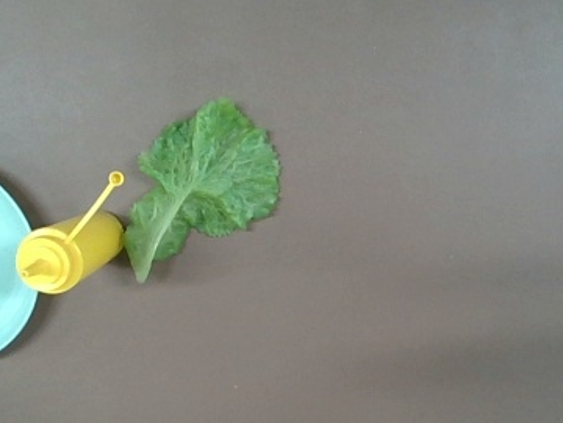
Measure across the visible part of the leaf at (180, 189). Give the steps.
Actual span ≈ 14.0 cm
Edge pixels: (130, 216), (269, 144)
Span in pixels = sqrt((269 - 130)^2 + (216 - 144)^2) = 157 px
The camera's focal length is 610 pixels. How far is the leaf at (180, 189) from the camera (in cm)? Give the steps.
Depth = focal length * actual span / span in pixels = 610 * 14.0 / 157 = 54.4 cm
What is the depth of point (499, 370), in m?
0.603
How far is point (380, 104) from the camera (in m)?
0.542
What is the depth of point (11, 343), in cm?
58.9
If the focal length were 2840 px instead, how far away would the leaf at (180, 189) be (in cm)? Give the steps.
Depth = focal length * actual span / span in pixels = 2840 * 14.0 / 157 = 253.2 cm
